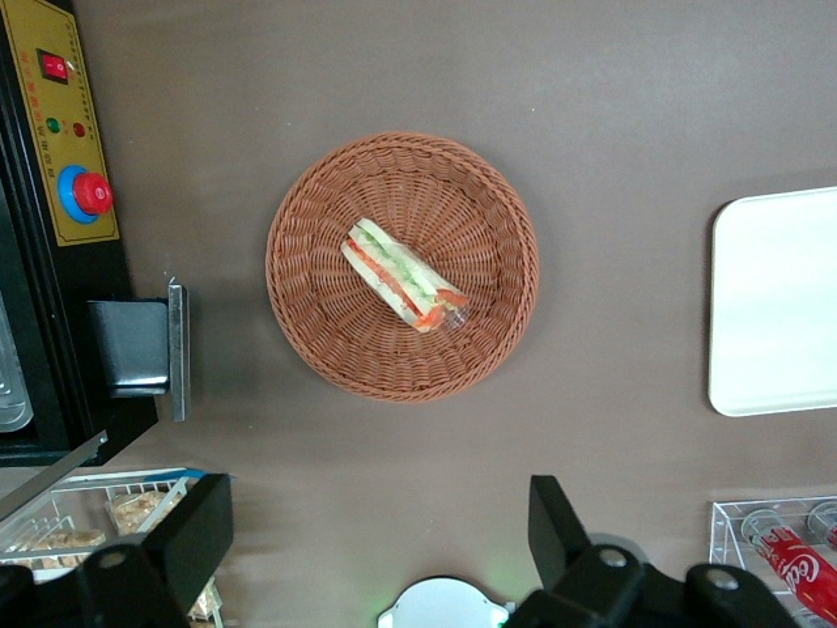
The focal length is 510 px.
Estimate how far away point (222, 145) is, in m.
0.569
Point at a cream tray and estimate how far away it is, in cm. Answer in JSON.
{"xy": [778, 301], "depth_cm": 58.9}
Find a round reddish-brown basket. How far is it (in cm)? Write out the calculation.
Pixel: (328, 355)
Edge pixels: (265, 256), (538, 278)
Apparent span = √((538 − 265)² + (278 − 256)²) = 274 px
True span ≈ 29.2 cm
Distance = focal length × true span / apparent span = 510 × 29.2 / 274 = 54.4 cm
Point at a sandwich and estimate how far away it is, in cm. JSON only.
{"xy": [403, 274], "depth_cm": 50.1}
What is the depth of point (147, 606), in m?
0.086
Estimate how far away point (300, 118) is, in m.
0.558
